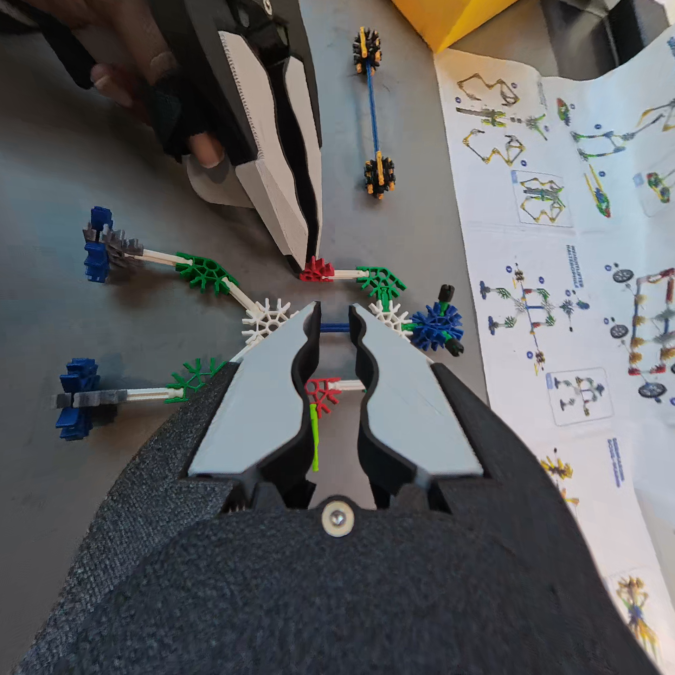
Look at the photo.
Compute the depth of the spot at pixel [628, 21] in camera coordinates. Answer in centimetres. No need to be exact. 36 centimetres
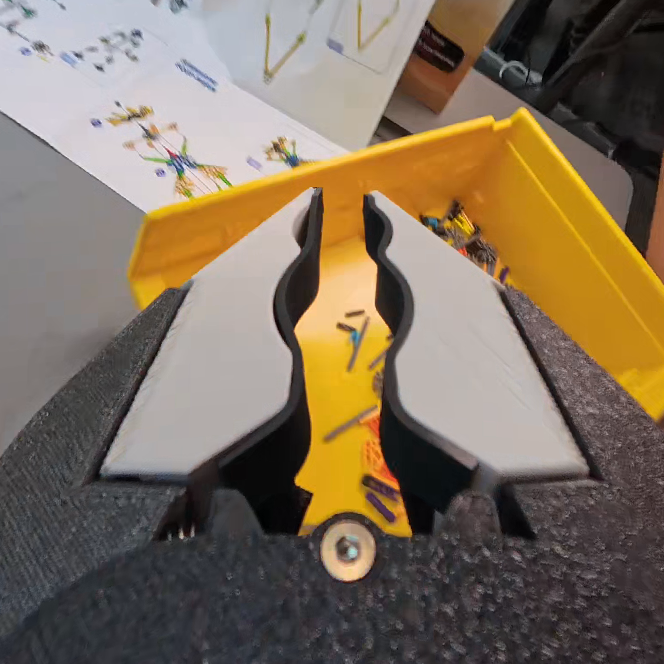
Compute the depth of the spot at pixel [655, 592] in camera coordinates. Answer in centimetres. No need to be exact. 6 centimetres
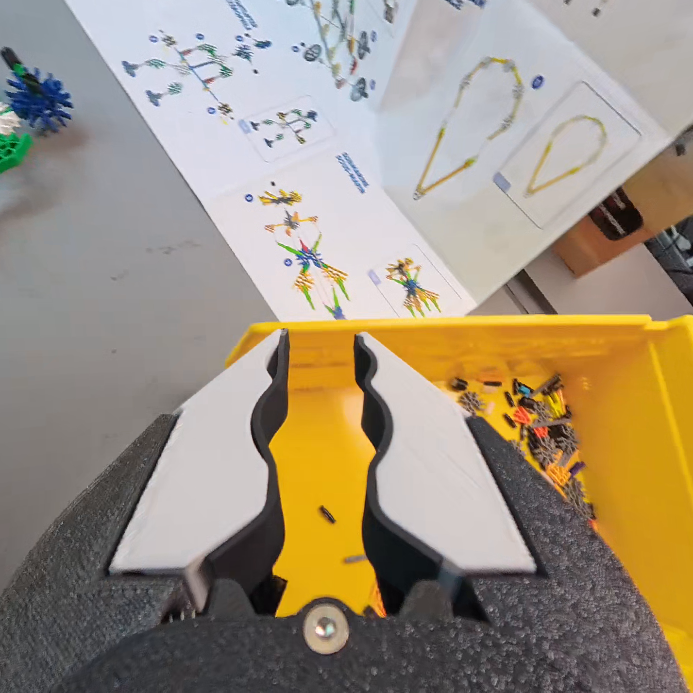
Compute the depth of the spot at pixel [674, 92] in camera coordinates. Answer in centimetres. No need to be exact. 22 centimetres
